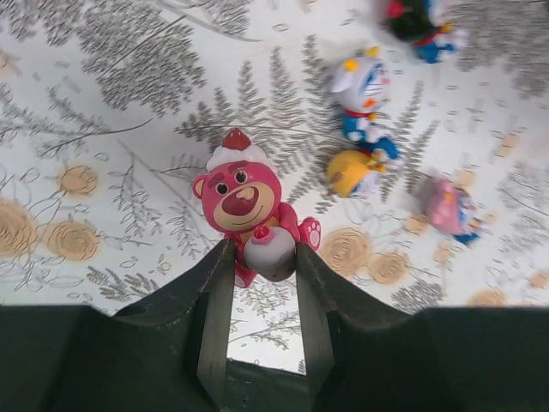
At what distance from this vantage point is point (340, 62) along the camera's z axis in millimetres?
187

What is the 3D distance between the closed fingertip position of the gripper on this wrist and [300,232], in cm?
1.8

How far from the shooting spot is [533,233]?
25.7 cm

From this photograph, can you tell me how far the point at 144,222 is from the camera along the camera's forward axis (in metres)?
0.205

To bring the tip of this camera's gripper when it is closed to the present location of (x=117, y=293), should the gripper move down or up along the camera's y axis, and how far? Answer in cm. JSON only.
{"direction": "down", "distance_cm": 3.8}

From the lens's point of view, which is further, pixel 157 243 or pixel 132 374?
pixel 157 243

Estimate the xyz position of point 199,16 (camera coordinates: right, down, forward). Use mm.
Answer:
(-34, -97, 168)

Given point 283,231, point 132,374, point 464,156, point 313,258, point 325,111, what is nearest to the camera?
point 132,374

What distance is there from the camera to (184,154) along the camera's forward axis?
0.634 feet

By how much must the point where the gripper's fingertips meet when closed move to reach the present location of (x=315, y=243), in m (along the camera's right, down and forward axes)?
(0.024, -0.002, 0.010)

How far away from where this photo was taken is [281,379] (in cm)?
27.5

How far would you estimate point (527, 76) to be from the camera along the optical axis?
0.679 ft

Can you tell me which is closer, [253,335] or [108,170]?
[108,170]

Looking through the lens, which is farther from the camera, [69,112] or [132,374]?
[69,112]

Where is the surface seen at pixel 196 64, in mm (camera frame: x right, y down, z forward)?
(-37, -76, 176)

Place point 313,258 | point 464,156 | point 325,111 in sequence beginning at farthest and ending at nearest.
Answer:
point 464,156 > point 325,111 > point 313,258

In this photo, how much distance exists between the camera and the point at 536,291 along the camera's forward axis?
0.929 feet

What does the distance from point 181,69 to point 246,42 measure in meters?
0.037

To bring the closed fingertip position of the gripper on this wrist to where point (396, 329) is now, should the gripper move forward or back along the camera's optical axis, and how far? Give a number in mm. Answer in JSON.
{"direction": "back", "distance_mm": 117}

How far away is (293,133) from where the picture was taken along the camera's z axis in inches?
7.80

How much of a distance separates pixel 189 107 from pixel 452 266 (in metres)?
0.223

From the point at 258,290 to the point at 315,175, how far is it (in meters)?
0.091

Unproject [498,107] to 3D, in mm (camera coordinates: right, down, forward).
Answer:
(148, -65, 212)

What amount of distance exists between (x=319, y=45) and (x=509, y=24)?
0.375 feet

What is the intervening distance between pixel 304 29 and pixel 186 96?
0.238ft

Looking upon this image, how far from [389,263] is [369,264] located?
1.6 centimetres

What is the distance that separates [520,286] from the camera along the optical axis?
278 millimetres
